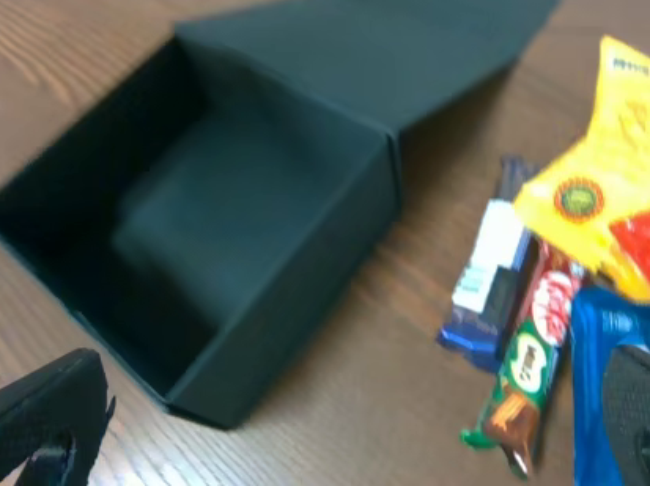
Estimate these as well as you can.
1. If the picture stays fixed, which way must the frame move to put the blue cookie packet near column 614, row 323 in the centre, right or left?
right
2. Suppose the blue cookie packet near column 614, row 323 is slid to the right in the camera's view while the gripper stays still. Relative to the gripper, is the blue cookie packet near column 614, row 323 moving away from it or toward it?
away from it
